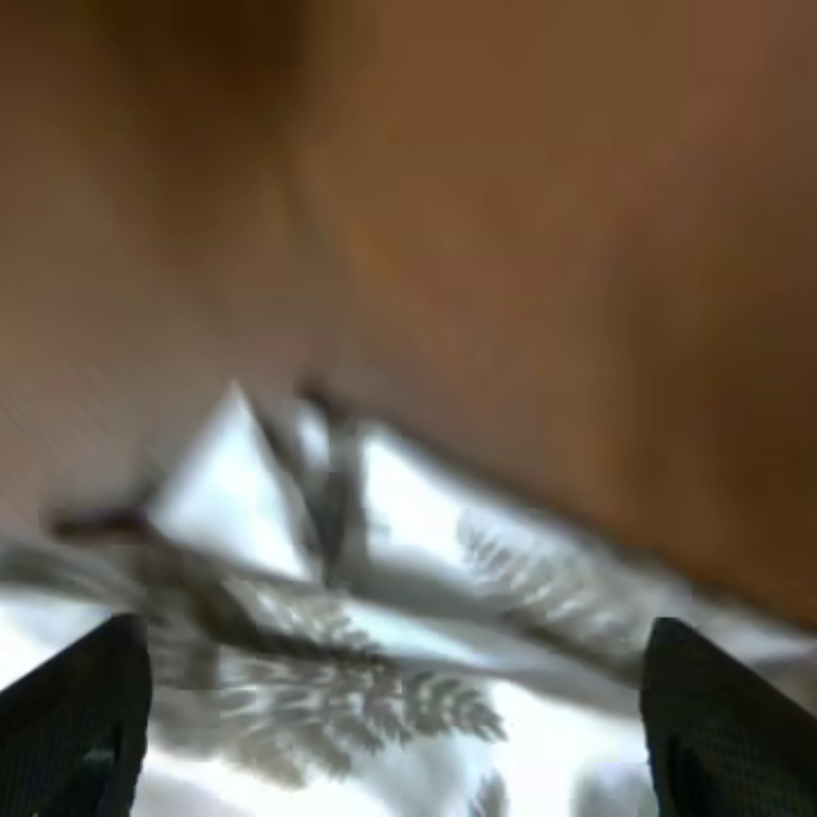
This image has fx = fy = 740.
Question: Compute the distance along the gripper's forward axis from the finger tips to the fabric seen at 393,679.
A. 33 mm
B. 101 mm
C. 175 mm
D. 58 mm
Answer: B

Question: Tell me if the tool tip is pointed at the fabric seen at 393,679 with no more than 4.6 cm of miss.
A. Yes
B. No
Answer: B

